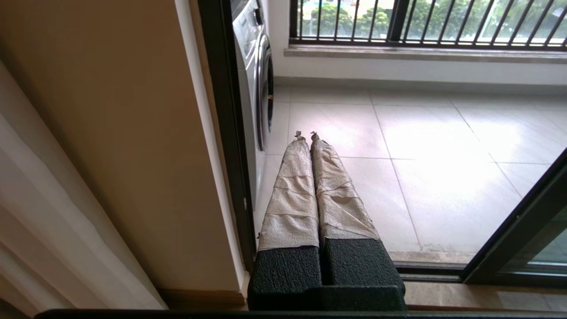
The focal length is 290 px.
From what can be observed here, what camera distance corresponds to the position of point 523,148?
174.0 cm

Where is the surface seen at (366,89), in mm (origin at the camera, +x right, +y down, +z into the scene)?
(619, -574, 2209)

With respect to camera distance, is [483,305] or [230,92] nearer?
[230,92]

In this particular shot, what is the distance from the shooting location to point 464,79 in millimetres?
2191

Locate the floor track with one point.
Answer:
(442,271)

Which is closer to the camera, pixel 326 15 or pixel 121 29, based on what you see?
pixel 121 29

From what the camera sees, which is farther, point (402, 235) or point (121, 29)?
point (402, 235)

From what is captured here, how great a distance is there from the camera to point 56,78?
0.46m

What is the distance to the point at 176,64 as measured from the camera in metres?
0.44

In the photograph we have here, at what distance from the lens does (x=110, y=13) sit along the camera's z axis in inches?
15.50

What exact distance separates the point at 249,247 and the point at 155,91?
2.033 ft

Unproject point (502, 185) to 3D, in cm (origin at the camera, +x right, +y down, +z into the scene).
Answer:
(114.7, 11.1, 153.1)

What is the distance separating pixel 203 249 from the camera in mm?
799

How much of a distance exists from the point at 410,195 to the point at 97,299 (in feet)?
4.50

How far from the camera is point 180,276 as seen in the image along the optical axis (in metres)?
0.90

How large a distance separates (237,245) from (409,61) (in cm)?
189.7

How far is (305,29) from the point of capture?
2.18 m

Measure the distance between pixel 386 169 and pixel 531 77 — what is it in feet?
5.01
